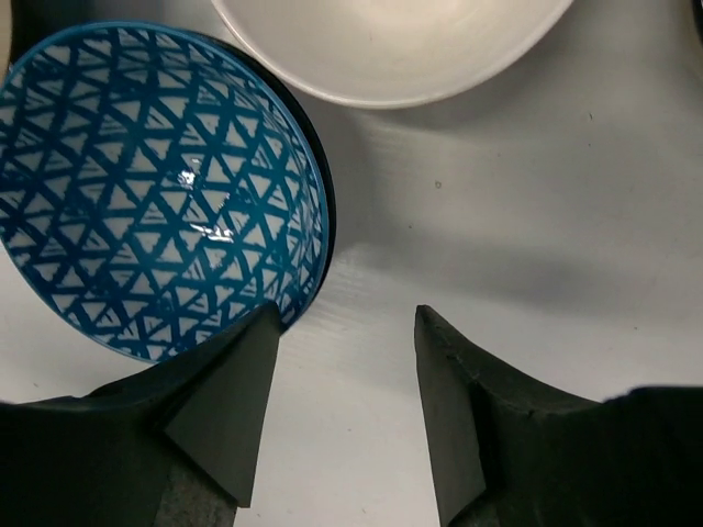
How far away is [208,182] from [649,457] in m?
0.182

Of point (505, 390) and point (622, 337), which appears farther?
point (622, 337)

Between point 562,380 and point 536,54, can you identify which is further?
point 562,380

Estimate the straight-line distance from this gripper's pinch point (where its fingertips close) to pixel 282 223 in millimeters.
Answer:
53

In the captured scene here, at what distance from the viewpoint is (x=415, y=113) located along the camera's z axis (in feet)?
0.595

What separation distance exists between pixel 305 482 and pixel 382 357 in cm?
10.5

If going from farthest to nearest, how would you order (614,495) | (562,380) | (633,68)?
(562,380)
(633,68)
(614,495)

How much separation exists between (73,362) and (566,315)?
0.286 meters

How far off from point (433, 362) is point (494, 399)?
3.9cm

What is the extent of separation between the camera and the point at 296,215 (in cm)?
17.3

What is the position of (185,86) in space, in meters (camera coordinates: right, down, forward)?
(-0.064, -0.064, 0.157)

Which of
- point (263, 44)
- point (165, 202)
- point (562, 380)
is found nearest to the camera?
point (263, 44)

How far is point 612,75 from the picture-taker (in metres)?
0.162

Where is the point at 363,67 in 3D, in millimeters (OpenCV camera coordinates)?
(1, -63, 141)

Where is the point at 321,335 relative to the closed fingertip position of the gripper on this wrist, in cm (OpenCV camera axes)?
(-1.5, 2.0, 7.7)

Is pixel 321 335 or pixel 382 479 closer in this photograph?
pixel 321 335

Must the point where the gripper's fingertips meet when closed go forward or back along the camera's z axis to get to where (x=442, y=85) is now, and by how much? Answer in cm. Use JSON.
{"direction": "back", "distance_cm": 2.8}

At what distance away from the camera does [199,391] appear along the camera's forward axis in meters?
0.078

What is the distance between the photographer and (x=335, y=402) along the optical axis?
239 mm

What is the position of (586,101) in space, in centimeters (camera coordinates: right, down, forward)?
(8.8, -6.2, 16.7)

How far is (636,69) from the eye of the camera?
6.30 inches

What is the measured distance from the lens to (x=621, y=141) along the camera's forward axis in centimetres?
16.9

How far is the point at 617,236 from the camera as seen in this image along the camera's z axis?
0.181 metres

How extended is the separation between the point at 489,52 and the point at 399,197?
81 millimetres

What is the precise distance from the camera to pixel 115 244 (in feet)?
0.584

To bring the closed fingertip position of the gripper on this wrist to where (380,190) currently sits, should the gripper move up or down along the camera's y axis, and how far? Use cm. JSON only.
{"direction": "up", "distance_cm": 5.0}

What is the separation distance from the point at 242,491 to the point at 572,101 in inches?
6.91
